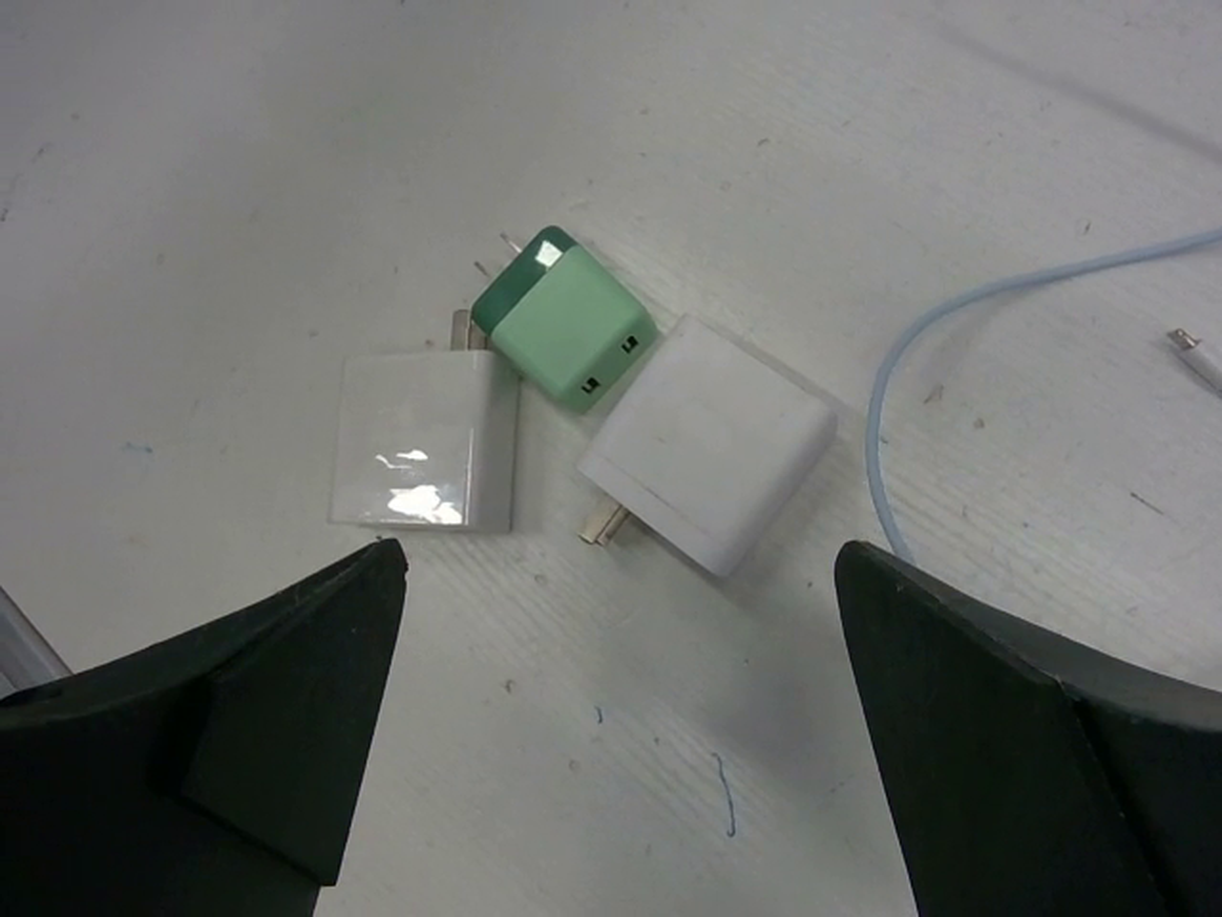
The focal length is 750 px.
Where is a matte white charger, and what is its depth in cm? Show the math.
Position in the image: (711, 444)
Opposite edges: (648, 527), (766, 365)
Span in the image = sqrt((766 - 648)^2 + (527 - 365)^2) = 200 px
Actual span ≈ 5.5 cm
Distance = focal length * actual span / span in the image = 750 * 5.5 / 200 = 20.6 cm
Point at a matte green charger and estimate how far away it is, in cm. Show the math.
Position in the image: (564, 316)
Opposite edges: (506, 268), (621, 375)
Span in the image = sqrt((621 - 506)^2 + (375 - 268)^2) = 157 px
Actual span ≈ 4.9 cm
Distance = focal length * actual span / span in the image = 750 * 4.9 / 157 = 23.4 cm
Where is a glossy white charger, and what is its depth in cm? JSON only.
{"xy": [424, 444], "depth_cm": 23.3}
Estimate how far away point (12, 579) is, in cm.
30.4
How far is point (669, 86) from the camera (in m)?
0.261
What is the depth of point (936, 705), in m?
0.102
